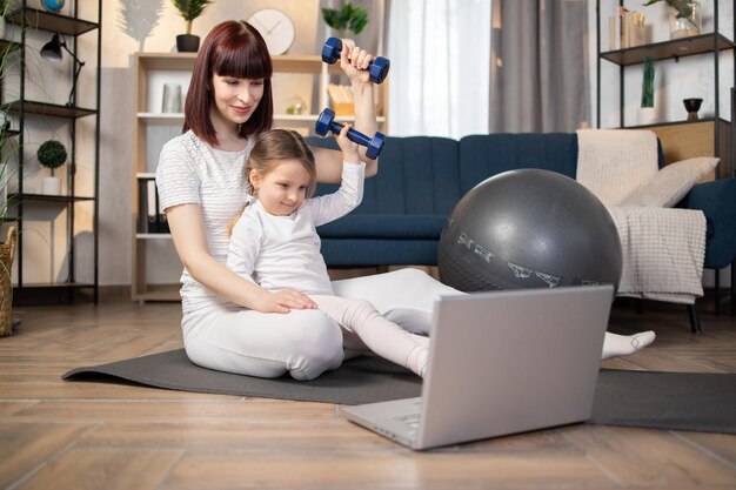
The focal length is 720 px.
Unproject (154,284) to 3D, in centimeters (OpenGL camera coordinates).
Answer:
(-121, -23, -410)

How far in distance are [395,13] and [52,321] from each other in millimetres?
2587

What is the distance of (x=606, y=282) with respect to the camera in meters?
1.94

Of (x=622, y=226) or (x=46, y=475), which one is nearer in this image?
(x=46, y=475)

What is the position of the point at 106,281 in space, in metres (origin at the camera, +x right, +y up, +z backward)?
(-1.47, -0.20, -4.05)

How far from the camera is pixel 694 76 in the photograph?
3.78 meters

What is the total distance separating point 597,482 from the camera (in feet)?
2.91

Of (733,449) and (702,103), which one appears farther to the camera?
(702,103)

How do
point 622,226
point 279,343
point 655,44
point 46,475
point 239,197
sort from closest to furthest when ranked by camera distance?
point 46,475 < point 279,343 < point 239,197 < point 622,226 < point 655,44

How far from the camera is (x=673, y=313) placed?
3.42m

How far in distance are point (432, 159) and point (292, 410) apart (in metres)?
2.38

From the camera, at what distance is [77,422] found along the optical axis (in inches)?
46.6

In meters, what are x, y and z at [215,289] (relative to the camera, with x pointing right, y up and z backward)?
(-0.31, -0.09, -1.49)

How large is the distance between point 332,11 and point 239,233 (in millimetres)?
2551

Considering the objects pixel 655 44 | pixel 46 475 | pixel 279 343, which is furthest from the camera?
pixel 655 44

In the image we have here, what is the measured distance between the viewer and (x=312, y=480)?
2.92ft

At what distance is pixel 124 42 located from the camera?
13.4 feet

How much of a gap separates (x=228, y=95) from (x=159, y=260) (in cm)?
268

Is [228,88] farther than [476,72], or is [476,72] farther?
[476,72]

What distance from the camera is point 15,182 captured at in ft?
11.8

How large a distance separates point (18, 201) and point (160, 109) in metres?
1.03

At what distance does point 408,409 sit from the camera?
1.18m

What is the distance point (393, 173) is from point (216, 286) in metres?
2.07
